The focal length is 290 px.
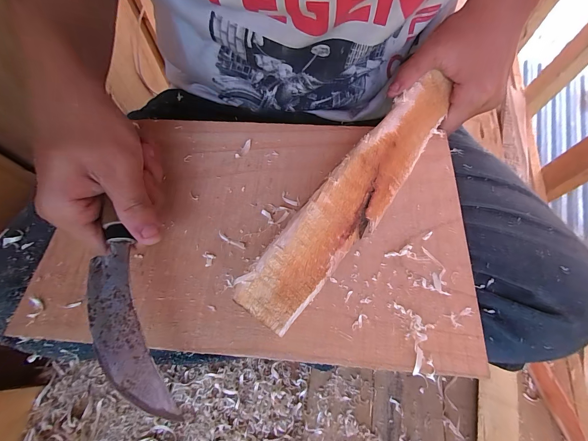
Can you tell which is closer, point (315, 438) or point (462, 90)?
point (462, 90)

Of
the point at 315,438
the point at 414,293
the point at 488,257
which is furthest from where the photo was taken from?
the point at 315,438

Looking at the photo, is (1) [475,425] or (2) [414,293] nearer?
(2) [414,293]

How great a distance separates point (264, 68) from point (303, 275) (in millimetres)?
209

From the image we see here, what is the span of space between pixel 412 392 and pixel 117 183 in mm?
418

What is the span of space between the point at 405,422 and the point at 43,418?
453 mm

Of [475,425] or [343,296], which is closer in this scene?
[343,296]

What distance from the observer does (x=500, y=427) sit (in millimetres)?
347

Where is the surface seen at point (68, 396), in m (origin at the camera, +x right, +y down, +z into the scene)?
(-0.289, 0.227, 0.378)

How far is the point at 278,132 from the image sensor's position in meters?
0.275

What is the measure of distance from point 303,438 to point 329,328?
25.4cm

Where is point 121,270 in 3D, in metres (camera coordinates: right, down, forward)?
(-0.109, 0.032, 0.186)

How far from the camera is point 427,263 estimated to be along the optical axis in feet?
0.699

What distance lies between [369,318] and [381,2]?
233 millimetres

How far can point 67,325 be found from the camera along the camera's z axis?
206 millimetres

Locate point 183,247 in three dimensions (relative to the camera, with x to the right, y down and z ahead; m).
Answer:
(-0.086, 0.022, 0.230)

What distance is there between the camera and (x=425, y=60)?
9.50 inches

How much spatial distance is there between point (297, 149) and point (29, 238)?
245 millimetres

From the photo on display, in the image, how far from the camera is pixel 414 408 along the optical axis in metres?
0.370

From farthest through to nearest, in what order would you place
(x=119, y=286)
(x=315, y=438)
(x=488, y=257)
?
(x=315, y=438) → (x=488, y=257) → (x=119, y=286)

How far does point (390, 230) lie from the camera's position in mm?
227

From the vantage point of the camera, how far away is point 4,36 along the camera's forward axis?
0.950 ft

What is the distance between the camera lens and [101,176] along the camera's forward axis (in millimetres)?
182
